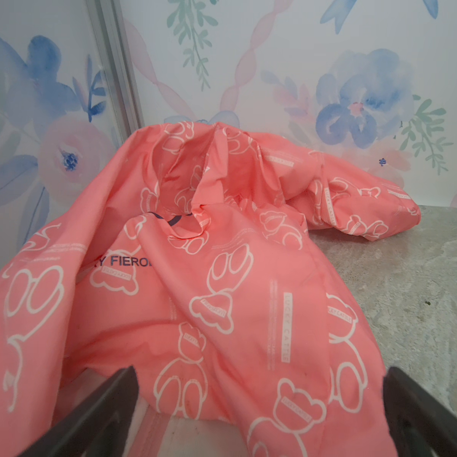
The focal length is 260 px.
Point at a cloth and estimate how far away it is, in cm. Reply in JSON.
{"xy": [179, 280], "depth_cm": 17.6}
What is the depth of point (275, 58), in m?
0.402
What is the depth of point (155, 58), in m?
0.423
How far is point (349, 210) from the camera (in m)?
0.305
